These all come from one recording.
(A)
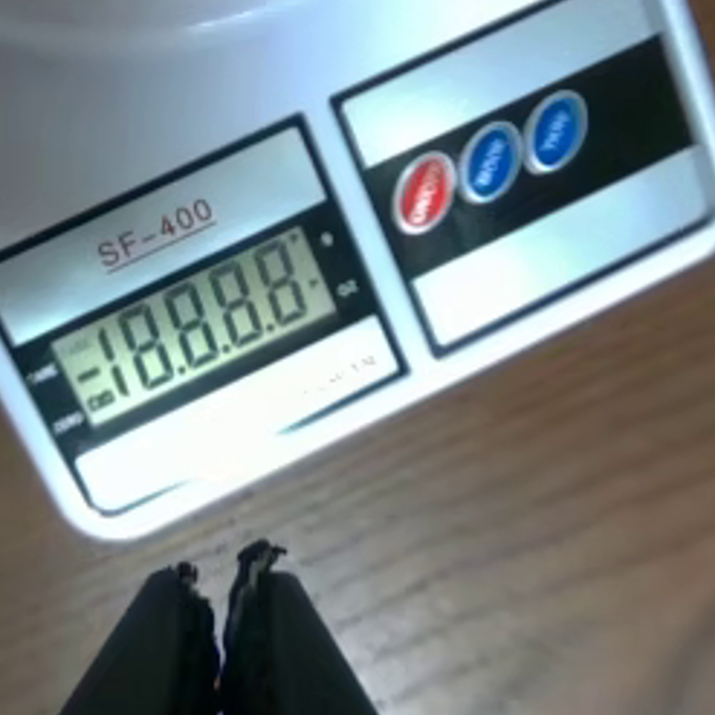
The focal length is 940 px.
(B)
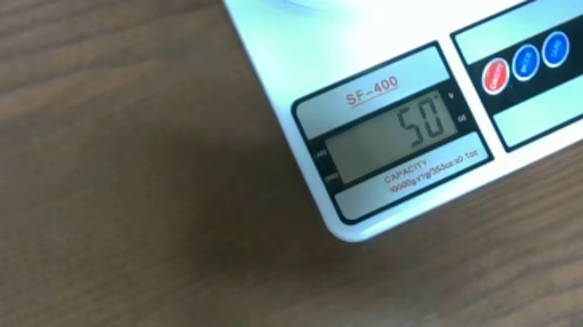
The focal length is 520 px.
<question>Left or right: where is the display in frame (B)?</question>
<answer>right</answer>
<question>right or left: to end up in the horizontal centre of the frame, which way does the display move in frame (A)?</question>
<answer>right</answer>
